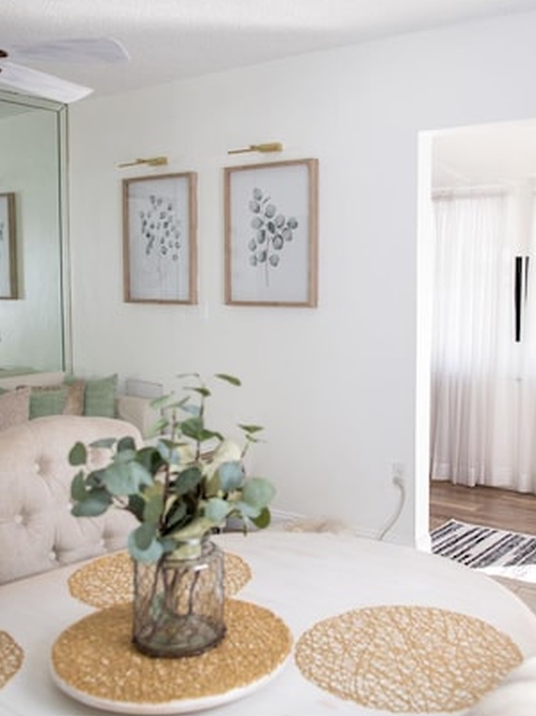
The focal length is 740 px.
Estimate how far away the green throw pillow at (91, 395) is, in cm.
438.7
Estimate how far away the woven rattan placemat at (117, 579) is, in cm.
154.3
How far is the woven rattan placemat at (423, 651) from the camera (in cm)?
121.4
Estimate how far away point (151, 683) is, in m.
1.140
